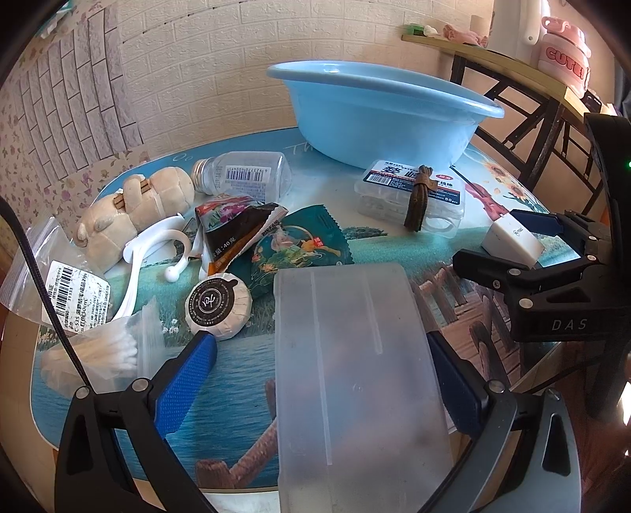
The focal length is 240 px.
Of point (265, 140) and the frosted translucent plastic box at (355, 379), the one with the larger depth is point (265, 140).
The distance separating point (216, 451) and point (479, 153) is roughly 447 mm.
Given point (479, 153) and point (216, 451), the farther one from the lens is point (479, 153).
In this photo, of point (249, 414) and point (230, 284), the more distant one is point (230, 284).
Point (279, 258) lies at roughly 135 mm from the camera.
